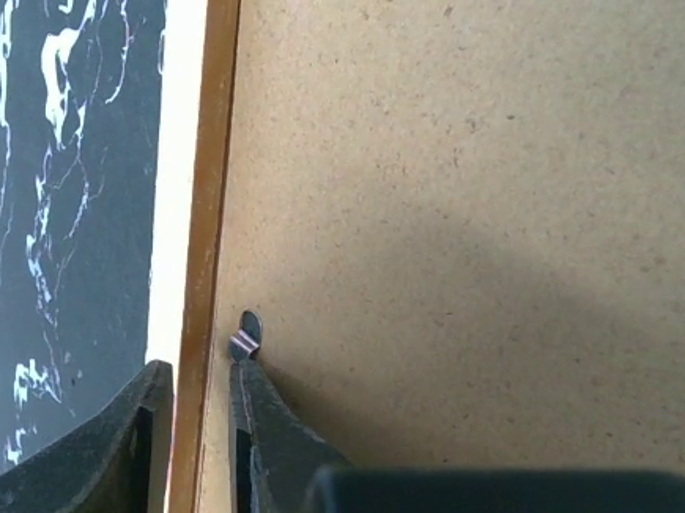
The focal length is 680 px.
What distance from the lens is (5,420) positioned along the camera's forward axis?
32.6 cm

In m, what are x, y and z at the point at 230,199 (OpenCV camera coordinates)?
(-0.025, -0.013, 0.148)

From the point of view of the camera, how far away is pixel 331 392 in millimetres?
135

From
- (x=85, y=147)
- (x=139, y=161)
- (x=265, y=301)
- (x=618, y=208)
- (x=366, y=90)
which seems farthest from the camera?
(x=85, y=147)

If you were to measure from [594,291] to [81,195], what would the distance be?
182mm

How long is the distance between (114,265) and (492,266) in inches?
5.77

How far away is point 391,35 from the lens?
0.372ft

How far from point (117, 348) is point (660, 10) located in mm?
184

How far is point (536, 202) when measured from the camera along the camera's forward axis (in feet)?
0.326

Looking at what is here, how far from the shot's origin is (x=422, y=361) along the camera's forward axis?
0.386 ft

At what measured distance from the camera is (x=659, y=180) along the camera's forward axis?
3.48 inches

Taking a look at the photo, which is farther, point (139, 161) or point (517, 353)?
point (139, 161)

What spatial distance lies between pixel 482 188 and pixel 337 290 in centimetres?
3.6

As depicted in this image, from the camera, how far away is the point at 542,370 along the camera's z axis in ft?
0.335

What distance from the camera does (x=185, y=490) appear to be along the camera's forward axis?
0.173m

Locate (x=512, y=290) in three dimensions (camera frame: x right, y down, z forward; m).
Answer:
(0.024, 0.005, 0.104)

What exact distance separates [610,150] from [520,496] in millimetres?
67

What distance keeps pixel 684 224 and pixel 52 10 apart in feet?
0.698

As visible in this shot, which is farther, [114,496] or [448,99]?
[448,99]

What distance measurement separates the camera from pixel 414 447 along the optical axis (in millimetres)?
121

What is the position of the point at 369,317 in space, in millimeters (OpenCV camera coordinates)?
(4, 11, 125)

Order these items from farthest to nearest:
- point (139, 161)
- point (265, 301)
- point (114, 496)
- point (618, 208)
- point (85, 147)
point (85, 147) > point (139, 161) > point (265, 301) > point (618, 208) > point (114, 496)

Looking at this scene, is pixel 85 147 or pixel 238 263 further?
pixel 85 147
